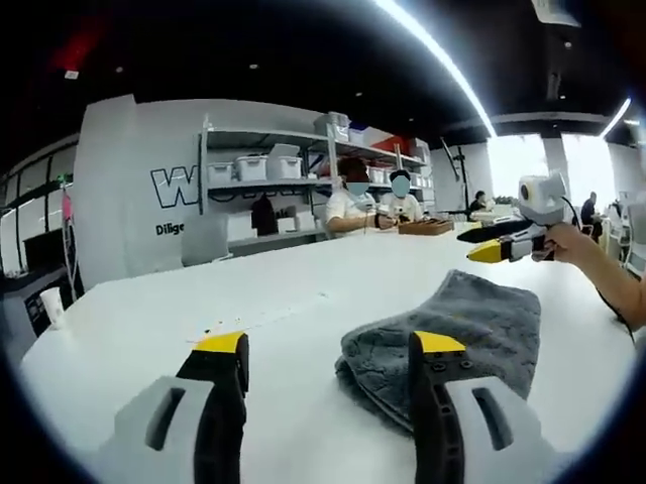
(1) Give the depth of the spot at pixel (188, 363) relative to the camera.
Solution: I'd say 2.5 inches.
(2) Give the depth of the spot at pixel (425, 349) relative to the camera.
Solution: I'd say 3.1 inches.
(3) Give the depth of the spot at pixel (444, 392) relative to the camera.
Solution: I'd say 1.9 inches.
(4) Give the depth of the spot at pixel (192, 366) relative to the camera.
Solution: I'd say 2.4 inches.
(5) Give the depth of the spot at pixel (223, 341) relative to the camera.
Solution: I'd say 3.5 inches.
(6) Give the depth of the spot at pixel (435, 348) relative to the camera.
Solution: I'd say 3.1 inches.
